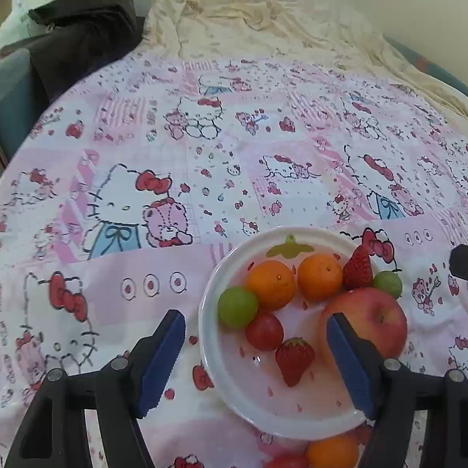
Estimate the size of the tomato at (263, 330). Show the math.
Real size ≈ 3.1 cm
Edge pixels: (251, 320), (280, 345)
Apparent size = √((280 − 251)² + (345 − 320)²) = 38 px
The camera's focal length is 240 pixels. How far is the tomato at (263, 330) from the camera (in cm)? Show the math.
Distance = focal length × real size / apparent size = 240 × 3.1 / 38 = 19.6 cm
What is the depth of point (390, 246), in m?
0.257
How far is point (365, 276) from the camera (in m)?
0.212
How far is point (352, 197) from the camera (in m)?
0.279
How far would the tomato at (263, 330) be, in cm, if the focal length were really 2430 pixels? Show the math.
Distance = focal length × real size / apparent size = 2430 × 3.1 / 38 = 198.2 cm
